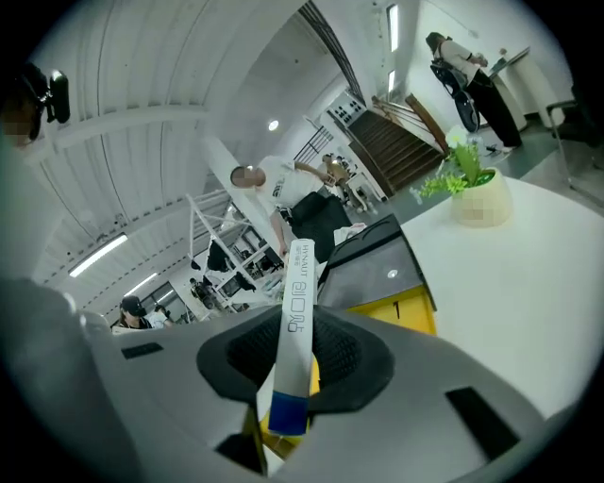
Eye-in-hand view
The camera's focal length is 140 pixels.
1. the camera and the spot at (186, 292) less than 3m apart?
no
2. Distance from the yellow box near (400, 311) to the spot at (186, 292)? (Unit: metres) Digits only.
6.70
3. how far away is the spot at (335, 132) from the spot at (266, 216)
(Unit: metres) Digits only.
2.45
4. Can you tell how far the yellow box near (400, 311) is from the camera? (Unit: metres) Digits only.
0.18
5. distance the spot at (233, 194) and the spot at (174, 284)
(Unit: metres) Digits only.
5.61
6. What's the distance to the spot at (266, 216) from the camera position? (Unit: metres) Digits only.
1.57
7. Distance of the spot at (317, 121) from the lens? (Unit: metres) Digits only.
6.33
8. Depth to the spot at (250, 212), please. (Unit: metres) Digits only.
1.58
